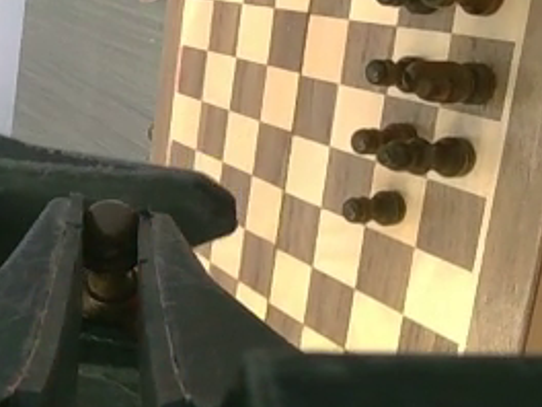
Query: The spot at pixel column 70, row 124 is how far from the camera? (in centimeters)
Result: Approximately 69.7 cm.
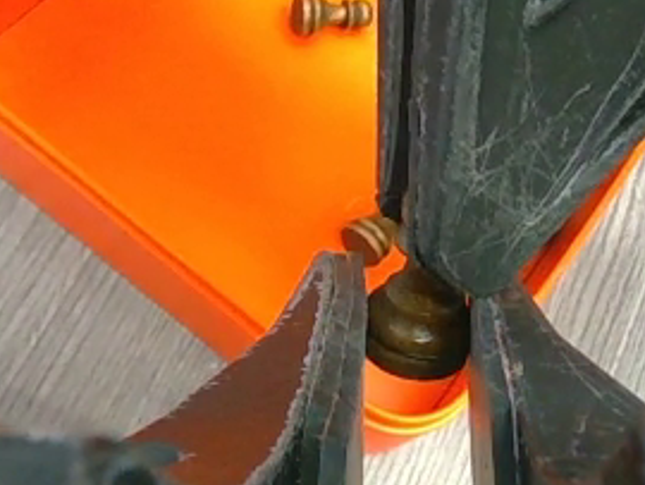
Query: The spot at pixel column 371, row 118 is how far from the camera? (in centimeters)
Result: Approximately 32.2 cm.
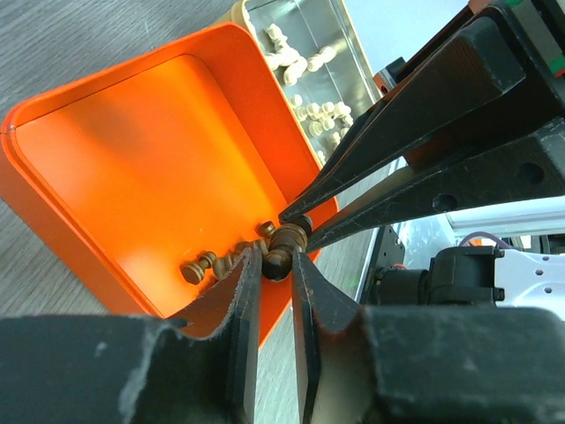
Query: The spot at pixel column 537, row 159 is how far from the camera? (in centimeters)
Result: Approximately 10.3 cm.
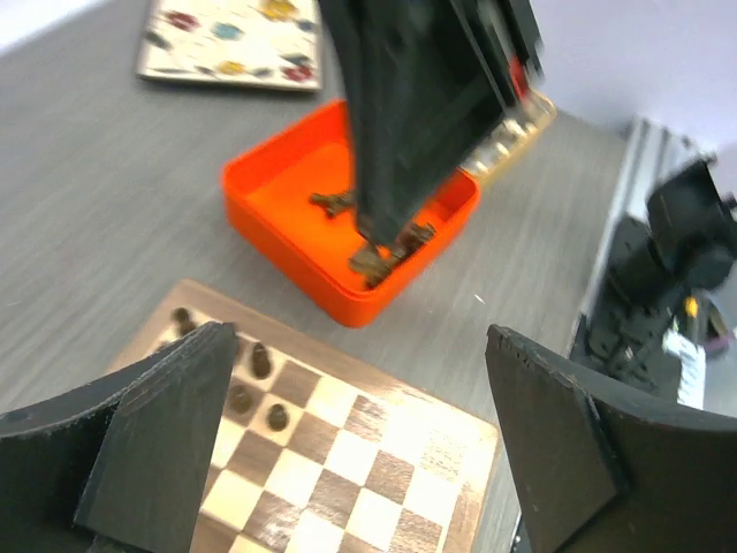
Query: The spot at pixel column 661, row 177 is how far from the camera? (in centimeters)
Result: Approximately 58.1 cm.
